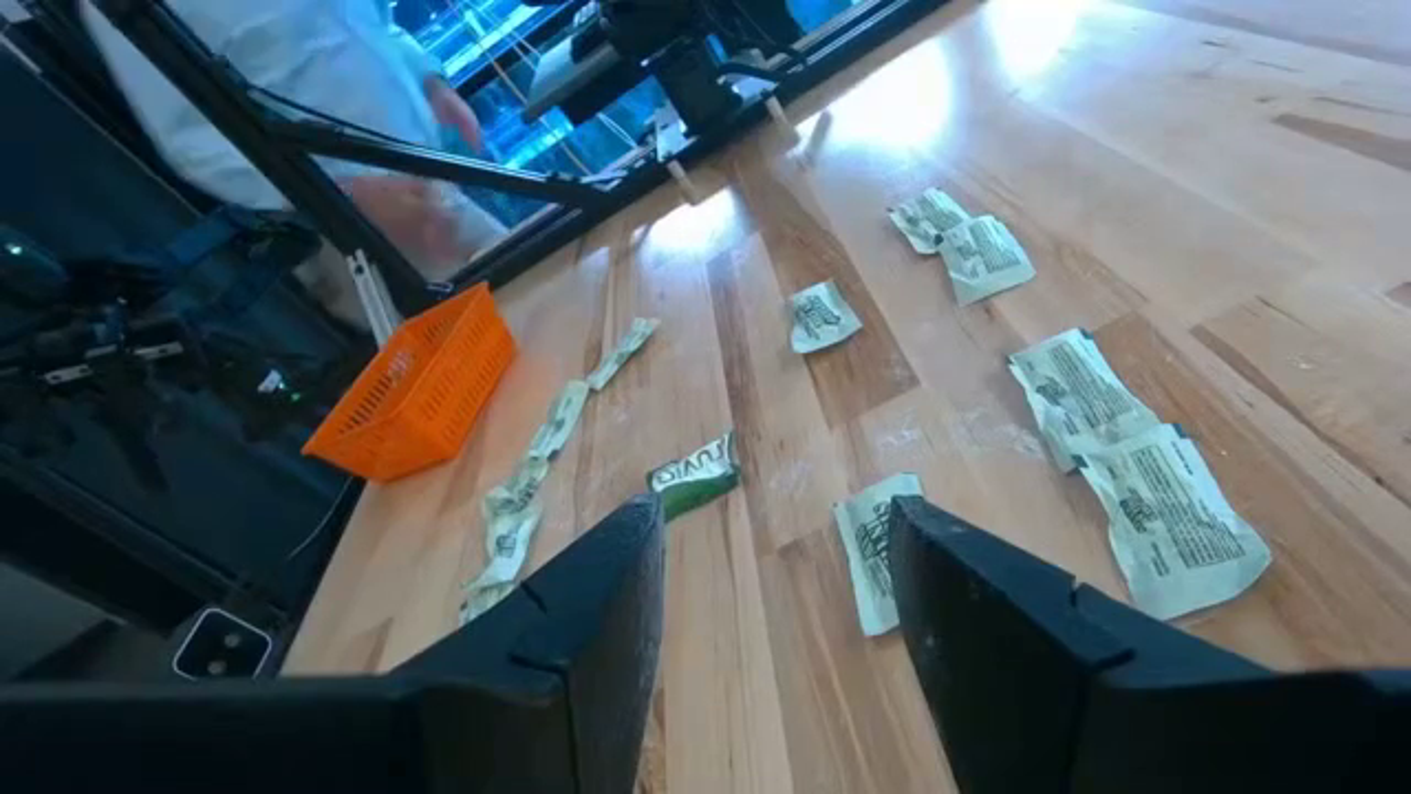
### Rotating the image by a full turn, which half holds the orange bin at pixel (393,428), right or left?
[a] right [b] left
b

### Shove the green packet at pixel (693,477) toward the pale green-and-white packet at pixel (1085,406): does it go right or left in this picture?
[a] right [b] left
a

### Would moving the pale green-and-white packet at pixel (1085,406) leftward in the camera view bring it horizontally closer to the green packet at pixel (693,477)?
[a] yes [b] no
a

